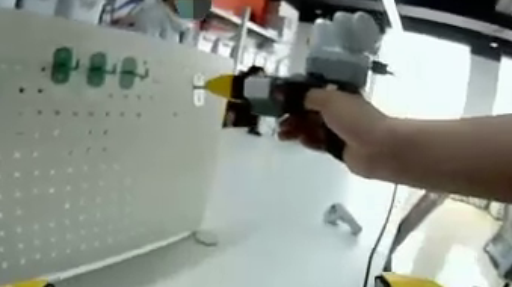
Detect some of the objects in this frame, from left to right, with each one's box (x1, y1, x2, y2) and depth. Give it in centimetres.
1. green hook: [51, 47, 80, 85]; 35.3 cm
2. green hook: [86, 51, 116, 88]; 39.4 cm
3. green hook: [119, 57, 137, 89]; 43.2 cm

